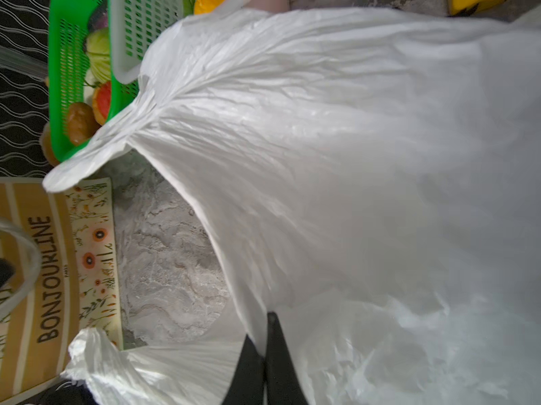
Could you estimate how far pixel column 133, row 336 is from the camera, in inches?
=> Approximately 17.9 inches.
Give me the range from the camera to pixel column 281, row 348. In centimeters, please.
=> Maybe 7.4 centimeters.
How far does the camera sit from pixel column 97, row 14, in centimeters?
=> Close to 44.4 centimeters.
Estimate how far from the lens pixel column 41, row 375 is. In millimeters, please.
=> 367 millimeters or so.
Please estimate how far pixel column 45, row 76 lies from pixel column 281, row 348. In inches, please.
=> Approximately 38.0 inches.
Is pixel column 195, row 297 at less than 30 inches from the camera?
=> Yes
